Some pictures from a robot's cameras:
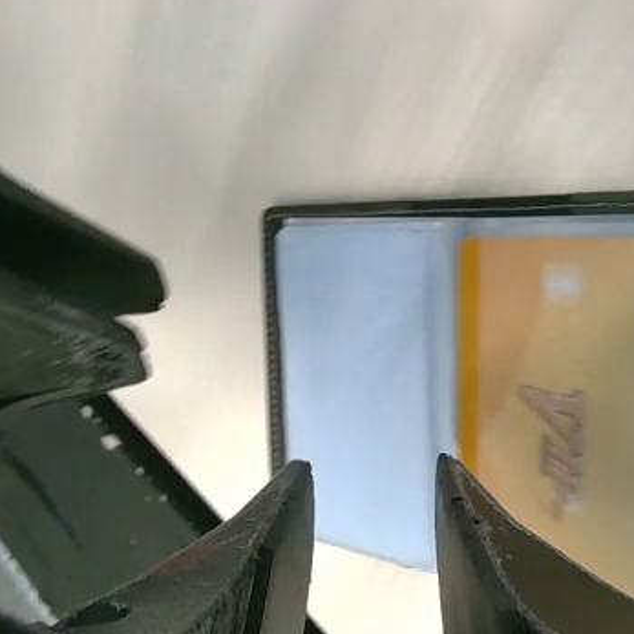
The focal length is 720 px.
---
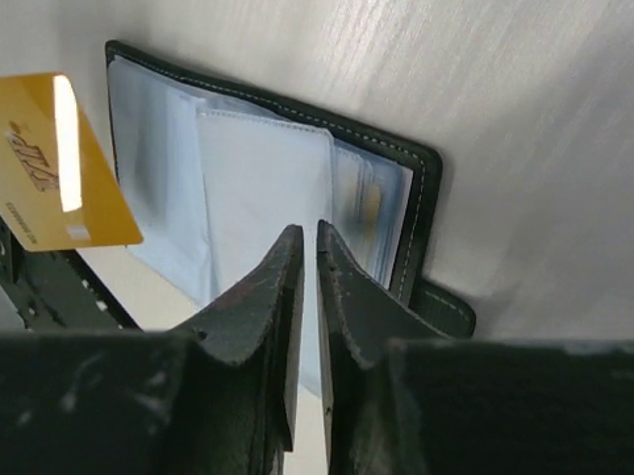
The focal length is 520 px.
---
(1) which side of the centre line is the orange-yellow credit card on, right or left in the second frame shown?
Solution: left
